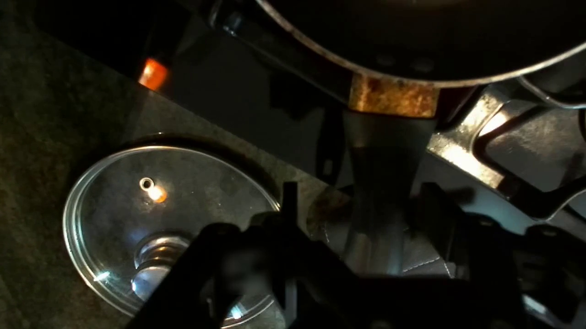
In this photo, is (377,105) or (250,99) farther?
(250,99)

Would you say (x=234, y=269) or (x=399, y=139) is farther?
(x=399, y=139)

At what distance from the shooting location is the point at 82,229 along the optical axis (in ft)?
0.974

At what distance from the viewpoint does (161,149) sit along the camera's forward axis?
25.5 centimetres

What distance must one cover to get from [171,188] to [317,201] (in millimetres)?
120

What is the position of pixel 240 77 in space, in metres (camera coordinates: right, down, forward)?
(-0.039, -0.063, 0.236)

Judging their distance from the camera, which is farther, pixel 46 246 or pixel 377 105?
pixel 46 246

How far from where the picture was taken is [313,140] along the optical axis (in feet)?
0.831

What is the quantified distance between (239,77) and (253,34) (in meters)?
0.045

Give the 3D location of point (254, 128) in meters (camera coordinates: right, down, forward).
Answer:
(-0.031, -0.028, 0.251)

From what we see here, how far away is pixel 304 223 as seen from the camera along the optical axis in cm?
28.6

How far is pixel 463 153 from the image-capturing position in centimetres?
22.4

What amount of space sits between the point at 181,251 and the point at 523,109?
10.91 inches

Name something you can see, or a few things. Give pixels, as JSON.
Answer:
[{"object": "glass lid", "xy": [192, 197]}]

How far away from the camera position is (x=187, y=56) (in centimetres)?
23.2

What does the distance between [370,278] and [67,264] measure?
0.328 metres

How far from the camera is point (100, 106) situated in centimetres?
25.4

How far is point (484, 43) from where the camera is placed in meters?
0.151
